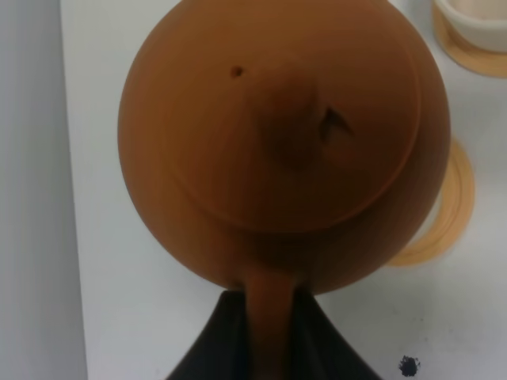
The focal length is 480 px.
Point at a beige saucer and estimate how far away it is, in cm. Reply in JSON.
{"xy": [458, 186], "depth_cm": 24.0}
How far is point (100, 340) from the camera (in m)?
0.447
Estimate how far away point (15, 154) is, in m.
0.454
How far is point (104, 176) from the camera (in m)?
0.458
